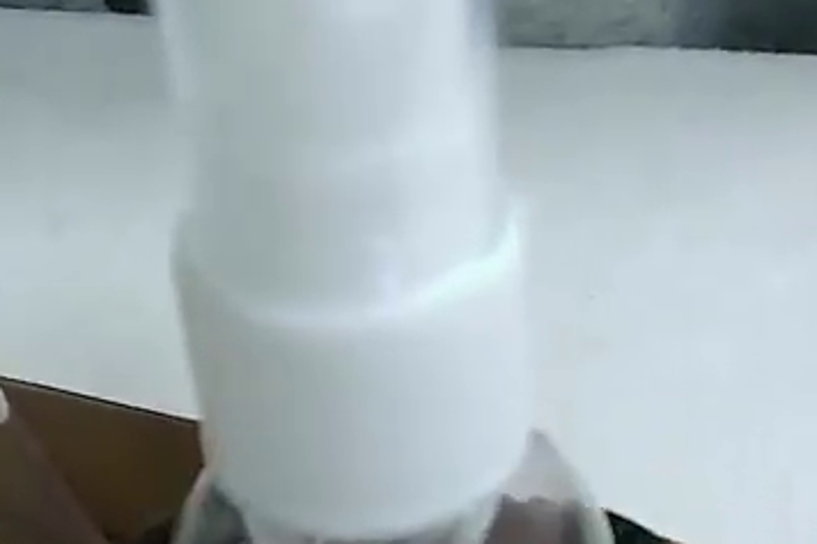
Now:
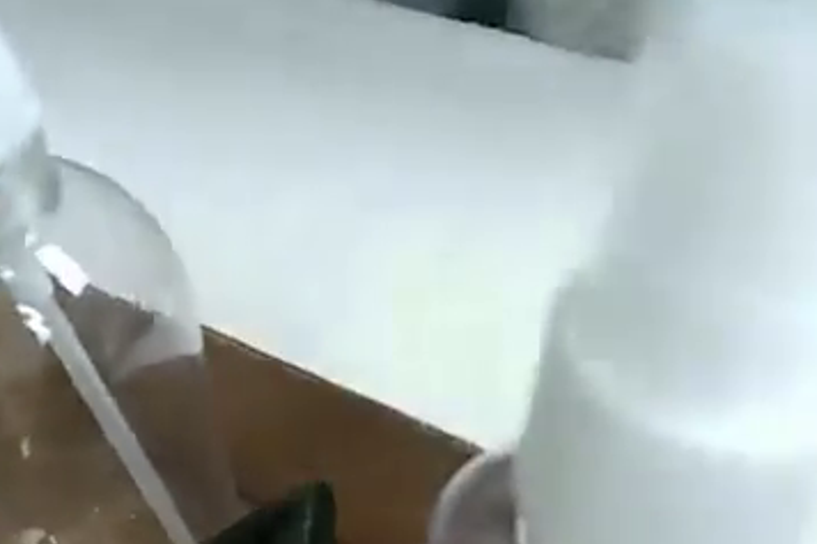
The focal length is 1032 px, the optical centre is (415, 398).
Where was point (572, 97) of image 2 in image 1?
[495, 92]
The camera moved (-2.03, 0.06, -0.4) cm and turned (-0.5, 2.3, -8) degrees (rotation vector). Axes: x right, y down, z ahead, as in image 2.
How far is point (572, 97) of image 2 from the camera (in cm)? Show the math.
Match in image 1: (495, 92)
Lens distortion: small
With the camera's turn undone = (495, 92) rotated by (0.5, -2.3, 8) degrees = (496, 94)
Disparity in x = 496 - 572 = -76 px
Pixels from centre = 496 - 415 = 81 px
Depth = (focal length * move right - pixels from centre * move ahead) / disparity = (1032 * (-2.03) - 81 * (-0.4)) / (-76) = (-2094.96 - (-32.4)) / (-76) = -2062.56 / (-76) = 27.1 cm
